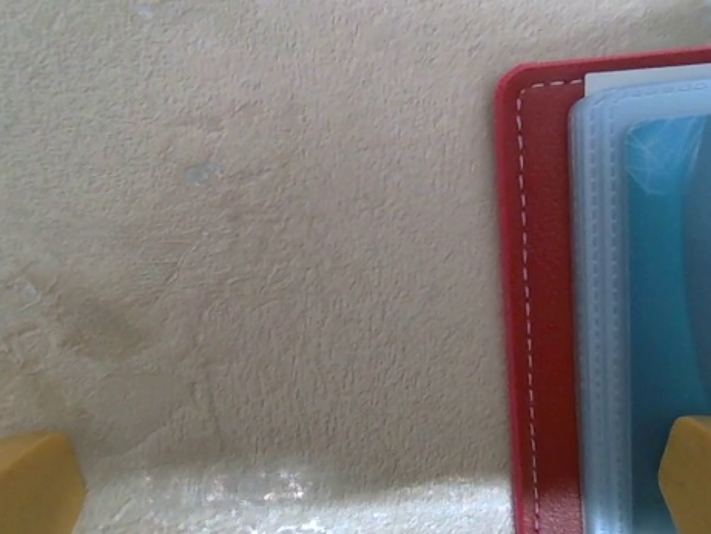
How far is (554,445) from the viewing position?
0.341ft

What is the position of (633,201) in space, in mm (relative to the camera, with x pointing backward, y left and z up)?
(-90, -42, 10)

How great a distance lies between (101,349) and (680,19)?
4.14 inches

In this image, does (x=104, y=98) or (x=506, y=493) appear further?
(x=506, y=493)

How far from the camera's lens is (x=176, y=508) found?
0.101 metres

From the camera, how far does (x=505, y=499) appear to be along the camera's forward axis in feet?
0.350

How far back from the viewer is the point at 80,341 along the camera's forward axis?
3.67 inches

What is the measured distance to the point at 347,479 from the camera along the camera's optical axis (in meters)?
0.103

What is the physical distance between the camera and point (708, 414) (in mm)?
97

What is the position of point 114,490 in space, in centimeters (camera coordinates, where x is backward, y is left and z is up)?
(-9.9, 3.9, -3.6)

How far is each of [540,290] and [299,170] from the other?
4.3cm

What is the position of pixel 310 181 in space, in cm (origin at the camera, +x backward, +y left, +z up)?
(-9.2, 0.7, 1.3)

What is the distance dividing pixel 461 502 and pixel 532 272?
0.042 m

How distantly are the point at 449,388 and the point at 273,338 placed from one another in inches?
1.19

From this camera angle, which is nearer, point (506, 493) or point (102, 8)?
point (102, 8)

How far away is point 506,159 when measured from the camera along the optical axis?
0.094 meters

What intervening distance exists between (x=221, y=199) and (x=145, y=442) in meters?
0.041

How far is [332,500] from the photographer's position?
0.103 m

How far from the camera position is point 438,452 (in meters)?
0.104

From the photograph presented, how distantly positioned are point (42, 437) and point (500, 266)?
7.5 centimetres
